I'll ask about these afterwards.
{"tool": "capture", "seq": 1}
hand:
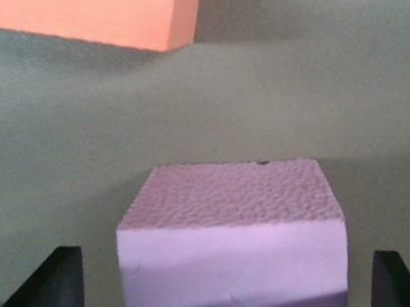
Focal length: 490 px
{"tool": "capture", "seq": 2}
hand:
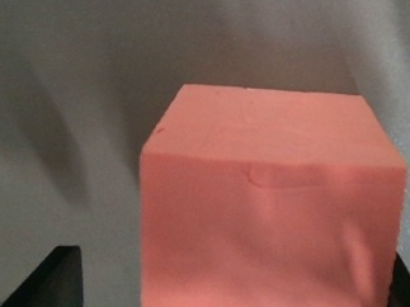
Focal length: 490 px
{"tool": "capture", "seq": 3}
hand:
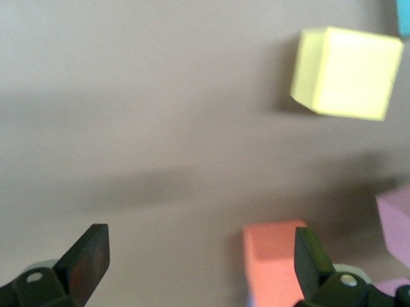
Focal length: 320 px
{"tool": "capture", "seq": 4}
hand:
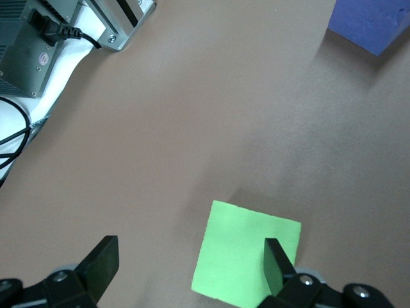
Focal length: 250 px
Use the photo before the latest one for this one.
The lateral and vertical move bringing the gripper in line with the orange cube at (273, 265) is 6 cm to the right and 8 cm down.
